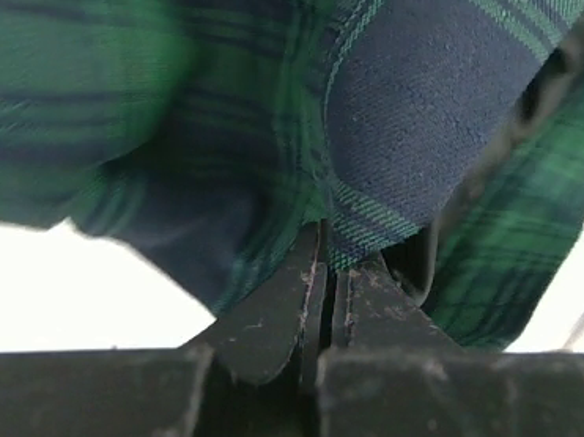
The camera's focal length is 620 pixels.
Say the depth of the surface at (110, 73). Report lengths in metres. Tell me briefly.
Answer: The distance between the lens and the surface at (110, 73) is 0.162 metres.
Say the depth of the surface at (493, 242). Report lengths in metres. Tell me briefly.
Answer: The distance between the lens and the surface at (493, 242) is 0.238 metres.
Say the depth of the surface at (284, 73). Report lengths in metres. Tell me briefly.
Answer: The distance between the lens and the surface at (284, 73) is 0.193 metres.
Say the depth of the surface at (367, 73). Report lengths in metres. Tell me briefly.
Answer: The distance between the lens and the surface at (367, 73) is 0.134 metres.
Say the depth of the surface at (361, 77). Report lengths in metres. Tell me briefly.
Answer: The distance between the lens and the surface at (361, 77) is 0.134 metres.
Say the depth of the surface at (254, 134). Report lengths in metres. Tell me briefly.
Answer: The distance between the lens and the surface at (254, 134) is 0.197 metres.
